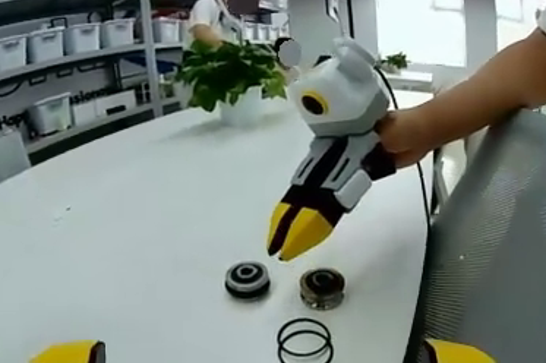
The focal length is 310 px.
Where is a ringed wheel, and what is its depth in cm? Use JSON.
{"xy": [246, 278], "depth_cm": 28.9}
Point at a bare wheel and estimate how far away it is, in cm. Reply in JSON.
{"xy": [321, 289], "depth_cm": 26.9}
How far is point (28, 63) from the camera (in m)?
1.470
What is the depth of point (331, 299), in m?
0.264
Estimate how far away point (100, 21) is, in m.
2.207
